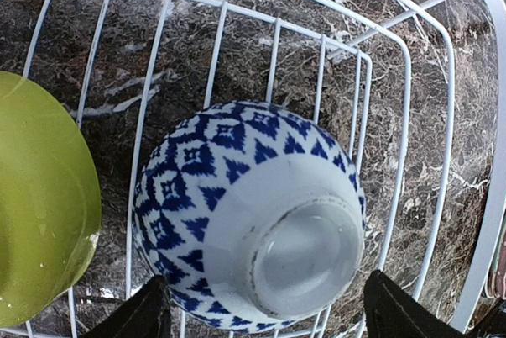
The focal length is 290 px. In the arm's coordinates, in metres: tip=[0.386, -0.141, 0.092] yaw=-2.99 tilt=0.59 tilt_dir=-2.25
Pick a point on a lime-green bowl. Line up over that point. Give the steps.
Lime-green bowl: at (49, 182)
Where the gripper would land: (268, 290)
Error right in the image ≈ -0.071 m
Error up in the image ≈ 0.041 m
Image right, in the arm's axes = (cos(yaw), sin(yaw)) = (cos(-2.99), sin(-2.99)) = (-0.989, -0.151)
Image up, in the arm's axes = (-sin(yaw), cos(yaw)) = (0.151, -0.989)
Move = error right × image right + error up × image up = -0.071 × (-0.989, -0.151) + 0.041 × (0.151, -0.989) = (0.076, -0.030) m
Goal = tip + move = (0.386, -0.141) + (0.076, -0.030) = (0.462, -0.171) m
Distance to move = √(0.076² + (-0.030)²) = 0.082 m
Already lined up (within 0.02 m)? 0.082 ≥ 0.02, so no
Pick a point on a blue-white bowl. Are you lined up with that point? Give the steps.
Blue-white bowl: at (248, 213)
Where the gripper would land: (268, 290)
Error right in the image ≈ -0.008 m
Error up in the image ≈ 0.032 m
Image right, in the arm's axes = (cos(yaw), sin(yaw)) = (cos(-2.99), sin(-2.99)) = (-0.989, -0.151)
Image up, in the arm's axes = (-sin(yaw), cos(yaw)) = (0.151, -0.989)
Move = error right × image right + error up × image up = -0.008 × (-0.989, -0.151) + 0.032 × (0.151, -0.989) = (0.013, -0.030) m
Goal = tip + move = (0.386, -0.141) + (0.013, -0.030) = (0.399, -0.171) m
Distance to move = √(0.013² + (-0.030)²) = 0.033 m
Lined up (within 0.02 m)? 0.033 ≥ 0.02, so no
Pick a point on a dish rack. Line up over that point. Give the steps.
Dish rack: at (504, 39)
Where the gripper would land: (268, 290)
Error right in the image ≈ 0.118 m
Error up in the image ≈ 0.101 m
Image right, in the arm's axes = (cos(yaw), sin(yaw)) = (cos(-2.99), sin(-2.99)) = (-0.989, -0.151)
Image up, in the arm's axes = (-sin(yaw), cos(yaw)) = (0.151, -0.989)
Move = error right × image right + error up × image up = 0.118 × (-0.989, -0.151) + 0.101 × (0.151, -0.989) = (-0.101, -0.118) m
Goal = tip + move = (0.386, -0.141) + (-0.101, -0.118) = (0.285, -0.259) m
Distance to move = √((-0.101)² + (-0.118)²) = 0.155 m
Already lined up (within 0.02 m)? 0.155 ≥ 0.02, so no
